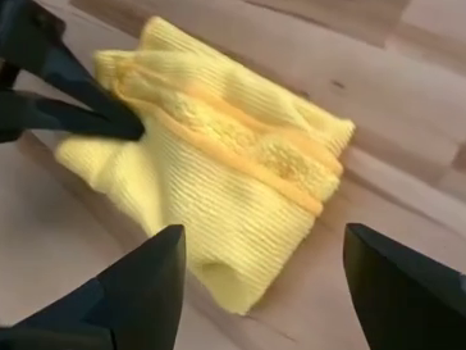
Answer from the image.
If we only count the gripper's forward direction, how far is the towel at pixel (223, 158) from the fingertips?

~3.0 in.

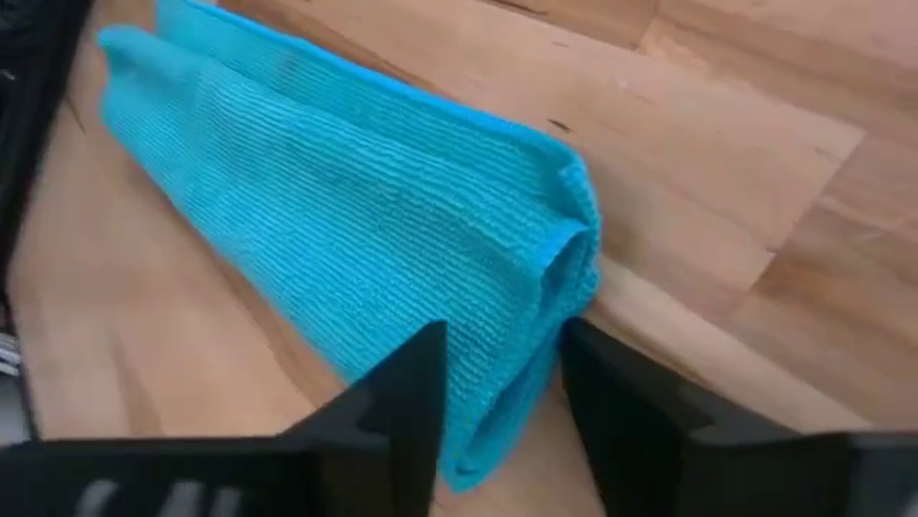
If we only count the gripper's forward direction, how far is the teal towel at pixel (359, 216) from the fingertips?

~1.1 in.

